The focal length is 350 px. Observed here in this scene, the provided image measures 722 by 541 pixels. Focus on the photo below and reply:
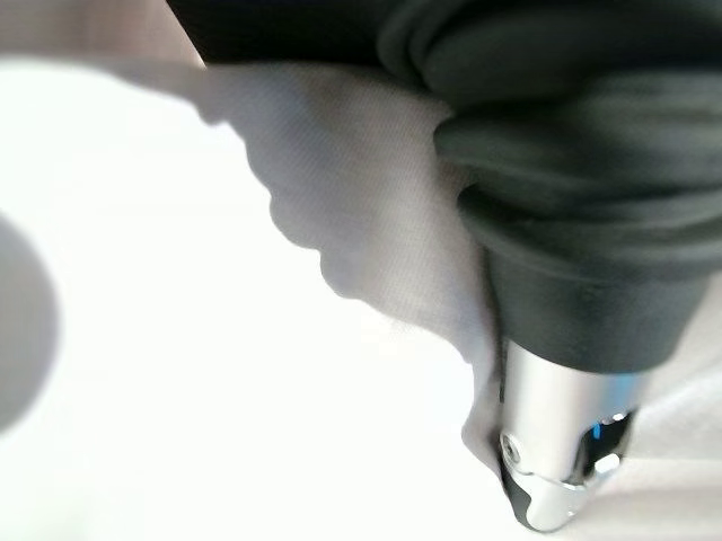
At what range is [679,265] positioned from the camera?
65 millimetres

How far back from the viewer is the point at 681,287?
69mm

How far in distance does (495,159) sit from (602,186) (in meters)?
0.02

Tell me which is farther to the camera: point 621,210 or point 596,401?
point 596,401

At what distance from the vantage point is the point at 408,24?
2.59 inches

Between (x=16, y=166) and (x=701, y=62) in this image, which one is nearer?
(x=701, y=62)

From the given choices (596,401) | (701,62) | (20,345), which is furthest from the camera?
(20,345)

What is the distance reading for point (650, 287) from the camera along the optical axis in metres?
0.07

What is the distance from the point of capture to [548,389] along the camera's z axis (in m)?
0.09

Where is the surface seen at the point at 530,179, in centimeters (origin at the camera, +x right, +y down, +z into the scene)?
(2.9, -2.0, 6.5)

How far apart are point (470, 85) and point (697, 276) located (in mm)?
56

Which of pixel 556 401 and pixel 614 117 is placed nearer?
pixel 614 117

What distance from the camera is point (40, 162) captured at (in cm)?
11.0

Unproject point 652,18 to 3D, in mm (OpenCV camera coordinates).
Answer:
(40, -39, 50)

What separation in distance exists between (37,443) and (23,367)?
0.088 ft

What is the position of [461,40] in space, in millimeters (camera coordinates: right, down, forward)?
(16, -44, 62)

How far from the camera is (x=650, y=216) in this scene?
6.3 cm

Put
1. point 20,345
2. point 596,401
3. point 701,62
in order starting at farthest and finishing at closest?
point 20,345 > point 596,401 > point 701,62

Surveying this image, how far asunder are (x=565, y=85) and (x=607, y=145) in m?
0.01

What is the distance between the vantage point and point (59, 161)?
4.32 inches

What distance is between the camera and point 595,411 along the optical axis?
85 mm

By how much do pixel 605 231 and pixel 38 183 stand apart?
15.6cm
